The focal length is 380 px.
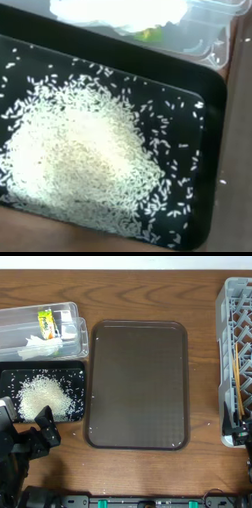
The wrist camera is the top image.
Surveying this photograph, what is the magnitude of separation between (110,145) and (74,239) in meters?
0.090

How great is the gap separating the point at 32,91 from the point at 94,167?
0.103 metres

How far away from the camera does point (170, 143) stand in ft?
1.272

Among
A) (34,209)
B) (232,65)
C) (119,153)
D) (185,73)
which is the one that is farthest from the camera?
(232,65)

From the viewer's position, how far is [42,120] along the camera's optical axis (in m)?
0.377

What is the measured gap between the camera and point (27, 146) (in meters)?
0.364

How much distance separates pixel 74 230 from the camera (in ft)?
1.131

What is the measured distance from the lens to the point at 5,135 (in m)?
0.367

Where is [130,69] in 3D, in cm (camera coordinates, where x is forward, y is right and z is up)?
(41.0, 0.6, 6.2)

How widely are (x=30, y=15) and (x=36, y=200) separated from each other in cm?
18.0

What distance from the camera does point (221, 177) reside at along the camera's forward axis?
38.1 cm

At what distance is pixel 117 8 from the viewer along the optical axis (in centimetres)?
37.7

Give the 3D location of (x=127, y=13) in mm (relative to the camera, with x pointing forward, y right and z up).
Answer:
(382, 2, 116)

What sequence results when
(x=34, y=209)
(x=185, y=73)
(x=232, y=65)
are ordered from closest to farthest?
1. (x=34, y=209)
2. (x=185, y=73)
3. (x=232, y=65)

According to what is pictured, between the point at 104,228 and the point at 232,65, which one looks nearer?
the point at 104,228

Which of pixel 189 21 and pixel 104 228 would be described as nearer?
pixel 104 228

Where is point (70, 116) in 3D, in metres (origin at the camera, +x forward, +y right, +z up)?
(0.383, -0.054, 0.010)

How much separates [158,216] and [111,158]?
0.228ft

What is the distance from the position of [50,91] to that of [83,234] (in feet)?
0.474

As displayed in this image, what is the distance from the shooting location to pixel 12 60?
1.314ft

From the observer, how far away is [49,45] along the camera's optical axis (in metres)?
0.410

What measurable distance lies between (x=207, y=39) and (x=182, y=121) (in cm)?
9.7

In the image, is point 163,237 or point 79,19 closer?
point 163,237
